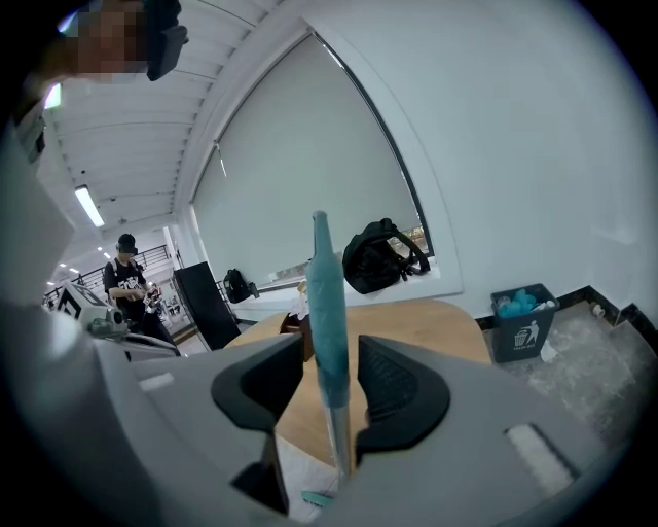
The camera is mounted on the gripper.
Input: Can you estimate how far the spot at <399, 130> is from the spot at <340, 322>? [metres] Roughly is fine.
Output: Estimated: 0.83m.
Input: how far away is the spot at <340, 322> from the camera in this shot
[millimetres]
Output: 96mm or so.
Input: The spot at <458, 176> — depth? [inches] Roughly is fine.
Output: The spot at <458, 176> sits about 20in away.
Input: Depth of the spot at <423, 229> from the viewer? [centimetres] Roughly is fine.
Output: That's 85cm.
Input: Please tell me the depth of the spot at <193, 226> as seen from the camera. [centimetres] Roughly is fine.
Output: 257cm or so.
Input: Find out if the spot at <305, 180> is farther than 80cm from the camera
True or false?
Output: True.
